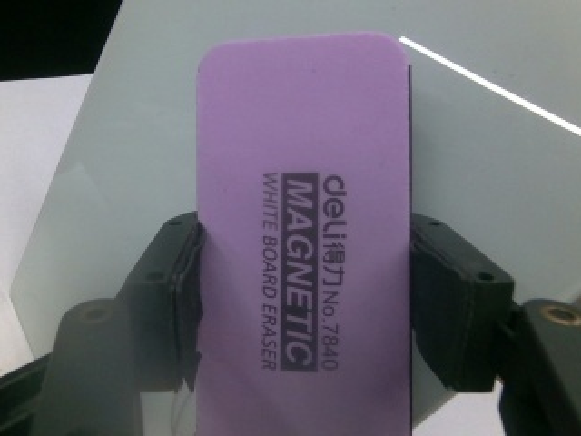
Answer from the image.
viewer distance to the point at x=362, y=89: 8.5 cm.
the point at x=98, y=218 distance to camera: 19.7 cm.
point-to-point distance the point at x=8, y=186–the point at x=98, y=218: 20.0 cm.
